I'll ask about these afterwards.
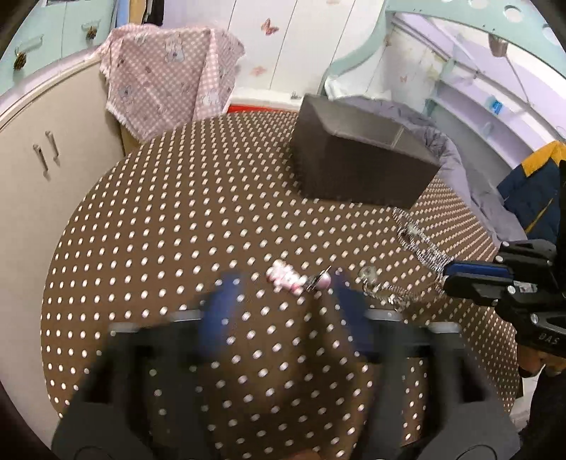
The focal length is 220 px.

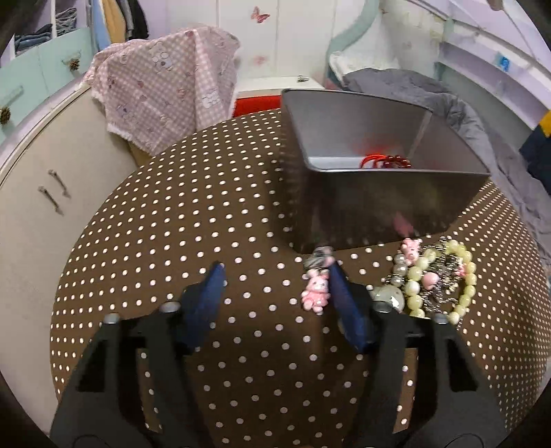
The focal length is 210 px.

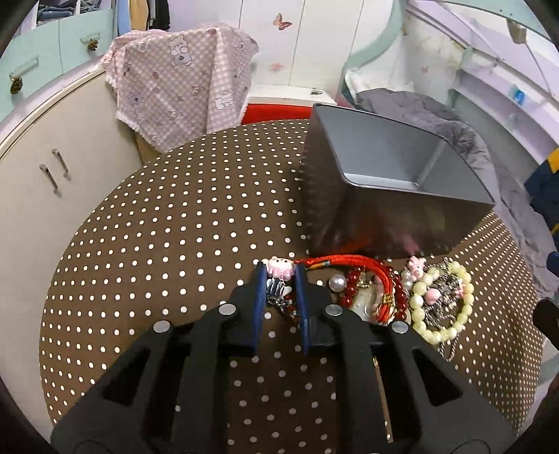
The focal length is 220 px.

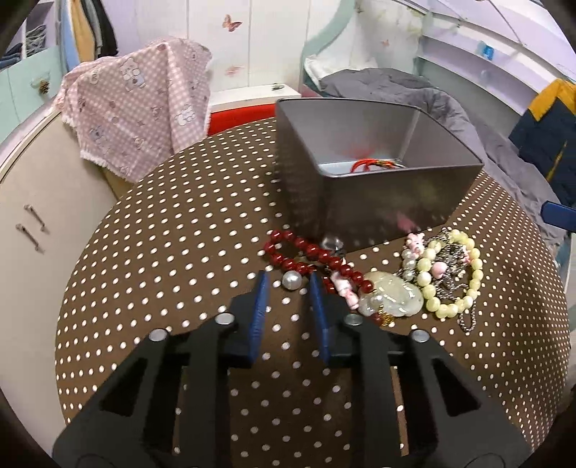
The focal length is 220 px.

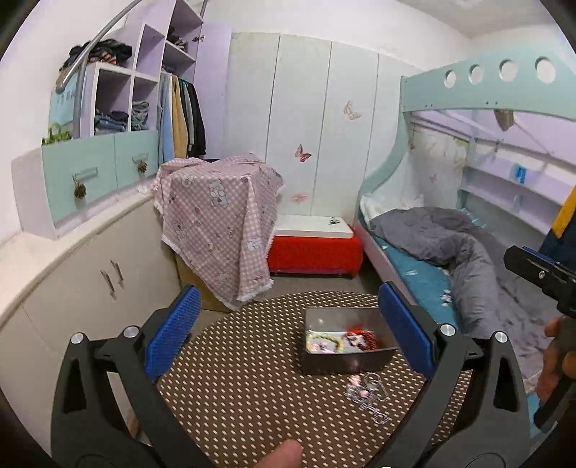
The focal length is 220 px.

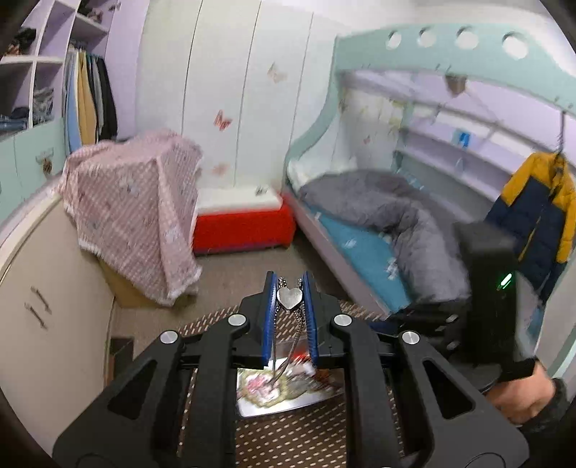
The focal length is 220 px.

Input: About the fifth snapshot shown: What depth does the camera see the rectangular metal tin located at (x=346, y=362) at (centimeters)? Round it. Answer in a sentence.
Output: Along the camera's viewing axis, the rectangular metal tin located at (x=346, y=362) is 26 cm out.
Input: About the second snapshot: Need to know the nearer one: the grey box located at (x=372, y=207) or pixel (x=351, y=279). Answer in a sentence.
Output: When the grey box located at (x=372, y=207) and pixel (x=351, y=279) are compared by distance to the camera, the closer is the grey box located at (x=372, y=207).
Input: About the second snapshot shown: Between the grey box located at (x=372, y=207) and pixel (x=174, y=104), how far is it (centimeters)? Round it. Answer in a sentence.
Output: The Euclidean distance from pixel (x=174, y=104) to the grey box located at (x=372, y=207) measures 84 cm.
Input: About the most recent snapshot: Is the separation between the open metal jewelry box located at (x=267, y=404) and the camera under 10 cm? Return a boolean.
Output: false
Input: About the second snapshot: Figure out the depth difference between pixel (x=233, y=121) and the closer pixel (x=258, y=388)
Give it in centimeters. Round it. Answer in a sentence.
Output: Relative to pixel (x=258, y=388), pixel (x=233, y=121) is further back by 15 cm.
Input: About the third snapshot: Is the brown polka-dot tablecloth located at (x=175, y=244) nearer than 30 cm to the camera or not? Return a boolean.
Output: true
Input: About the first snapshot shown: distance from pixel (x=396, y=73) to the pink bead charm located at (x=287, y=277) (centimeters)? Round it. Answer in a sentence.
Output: From pixel (x=396, y=73) to the pink bead charm located at (x=287, y=277) it is 201 cm.
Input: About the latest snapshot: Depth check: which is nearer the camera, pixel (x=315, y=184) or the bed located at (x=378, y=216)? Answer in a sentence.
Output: Of the bed located at (x=378, y=216) and pixel (x=315, y=184), the one nearer the lens is the bed located at (x=378, y=216).
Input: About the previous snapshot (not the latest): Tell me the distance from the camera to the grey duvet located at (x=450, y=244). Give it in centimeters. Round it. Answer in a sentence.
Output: The grey duvet located at (x=450, y=244) sits 98 cm from the camera.
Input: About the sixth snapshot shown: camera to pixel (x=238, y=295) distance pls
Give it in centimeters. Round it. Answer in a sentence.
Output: Pixel (x=238, y=295) sits 123 cm from the camera.
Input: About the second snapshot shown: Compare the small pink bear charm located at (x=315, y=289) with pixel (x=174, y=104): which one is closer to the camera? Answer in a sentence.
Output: Of the small pink bear charm located at (x=315, y=289) and pixel (x=174, y=104), the lower depth value goes to the small pink bear charm located at (x=315, y=289).
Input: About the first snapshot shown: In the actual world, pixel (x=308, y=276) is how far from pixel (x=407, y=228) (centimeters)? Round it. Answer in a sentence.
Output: The distance of pixel (x=308, y=276) from pixel (x=407, y=228) is about 13 cm.
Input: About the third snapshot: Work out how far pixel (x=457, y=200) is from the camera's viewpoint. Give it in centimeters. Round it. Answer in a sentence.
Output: The range from the camera to pixel (x=457, y=200) is 10 cm.
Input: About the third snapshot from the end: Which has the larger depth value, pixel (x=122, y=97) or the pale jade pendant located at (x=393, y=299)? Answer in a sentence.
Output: Out of pixel (x=122, y=97) and the pale jade pendant located at (x=393, y=299), the one further from the camera is pixel (x=122, y=97).
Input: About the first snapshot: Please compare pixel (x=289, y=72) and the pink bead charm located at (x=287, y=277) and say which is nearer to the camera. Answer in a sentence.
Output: Of the two, pixel (x=289, y=72) and the pink bead charm located at (x=287, y=277), the one nearest the camera is the pink bead charm located at (x=287, y=277).
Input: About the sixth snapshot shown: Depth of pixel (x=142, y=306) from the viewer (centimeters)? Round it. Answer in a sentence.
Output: Looking through the camera, pixel (x=142, y=306) is about 97 cm away.
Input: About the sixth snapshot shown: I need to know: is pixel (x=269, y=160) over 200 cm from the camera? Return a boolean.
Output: false
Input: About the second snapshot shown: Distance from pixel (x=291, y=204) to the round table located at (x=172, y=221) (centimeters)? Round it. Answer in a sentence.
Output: Measured in 3D, the distance from the round table located at (x=172, y=221) to pixel (x=291, y=204) is 9 cm.
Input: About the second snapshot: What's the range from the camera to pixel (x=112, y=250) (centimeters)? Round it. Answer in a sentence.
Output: Pixel (x=112, y=250) has a depth from the camera of 12 cm.
